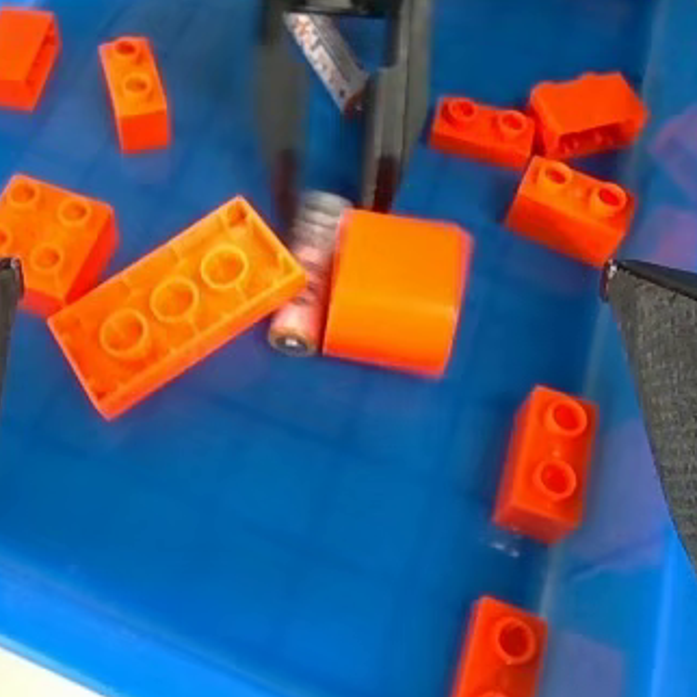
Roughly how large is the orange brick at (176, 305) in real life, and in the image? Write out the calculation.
Physical size ≈ 6.1 cm
Edge pixels: (75, 372), (278, 240)
Size in the image = sqrt((278 - 75)^2 + (372 - 240)^2) = 242 px
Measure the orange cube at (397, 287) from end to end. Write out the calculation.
Physical size ≈ 3.7 cm
Edge pixels: (383, 363), (410, 217)
Size in the image = sqrt((410 - 383)^2 + (363 - 217)^2) = 148 px
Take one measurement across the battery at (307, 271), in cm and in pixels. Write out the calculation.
Physical size ≈ 4.5 cm
Edge pixels: (291, 353), (324, 194)
Size in the image = sqrt((324 - 291)^2 + (353 - 194)^2) = 162 px
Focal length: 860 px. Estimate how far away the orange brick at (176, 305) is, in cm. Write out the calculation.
Distance = focal length * physical size / size in the image = 860 * 6.1 / 242 = 21.7 cm
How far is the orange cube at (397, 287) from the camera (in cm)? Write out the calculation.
Distance = focal length * physical size / size in the image = 860 * 3.7 / 148 = 21.5 cm
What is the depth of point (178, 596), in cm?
19.5
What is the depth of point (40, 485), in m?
0.21
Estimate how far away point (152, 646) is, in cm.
14.4
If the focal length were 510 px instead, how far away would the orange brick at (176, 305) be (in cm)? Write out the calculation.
Distance = focal length * physical size / size in the image = 510 * 6.1 / 242 = 12.9 cm
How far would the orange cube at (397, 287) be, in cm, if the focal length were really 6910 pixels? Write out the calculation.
Distance = focal length * physical size / size in the image = 6910 * 3.7 / 148 = 172.8 cm
